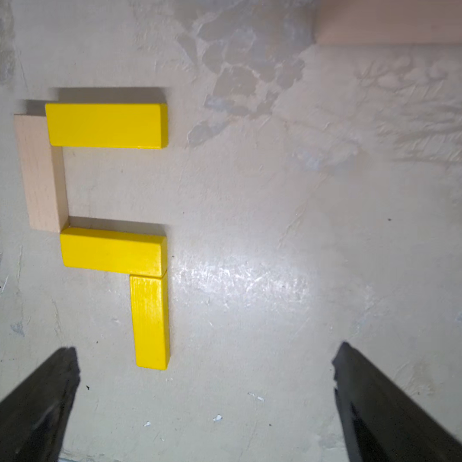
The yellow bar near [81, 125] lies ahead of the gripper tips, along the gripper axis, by 6in.
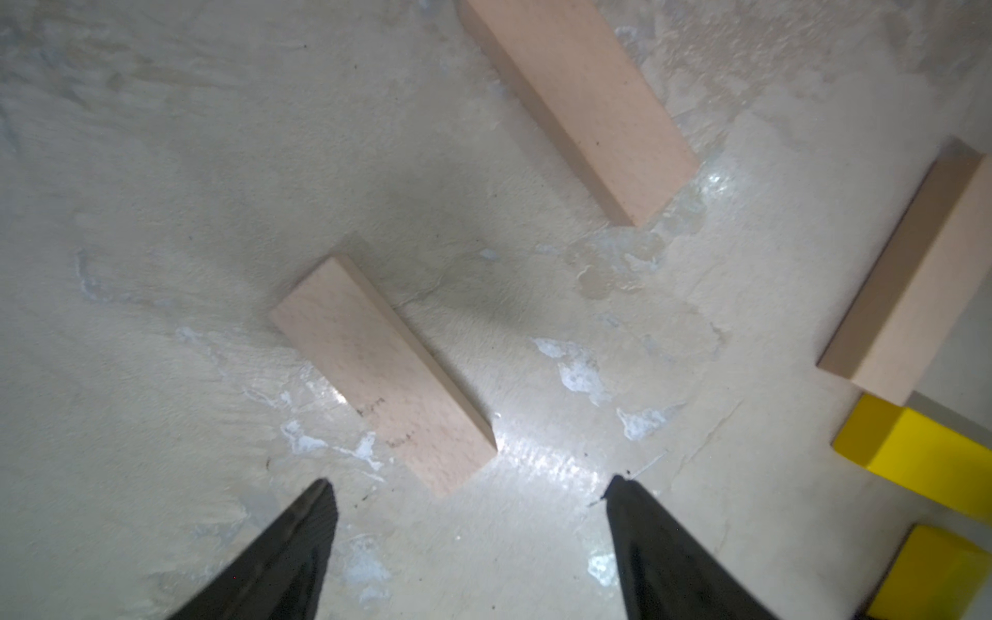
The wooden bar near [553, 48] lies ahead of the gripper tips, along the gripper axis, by 3in.
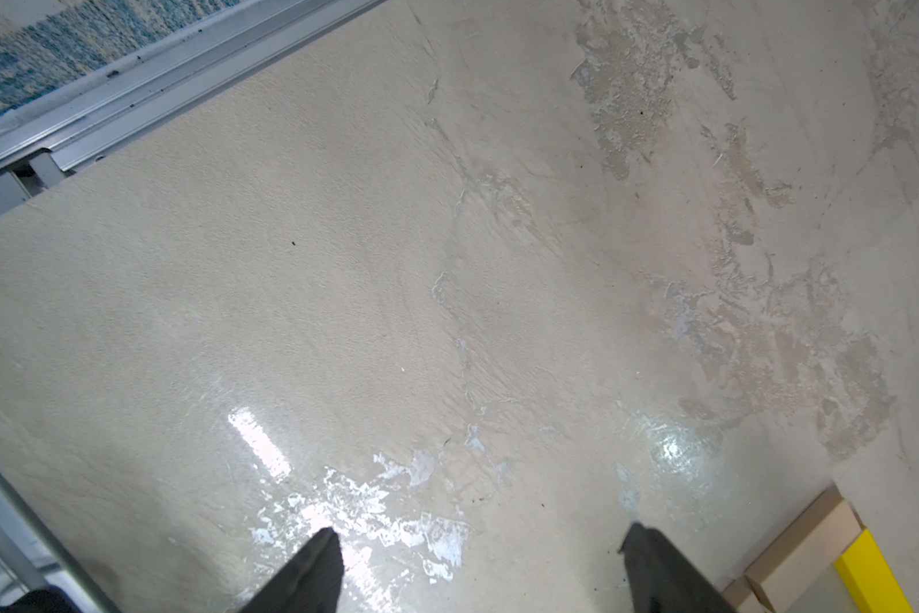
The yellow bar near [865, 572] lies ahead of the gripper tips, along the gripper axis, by 5in.
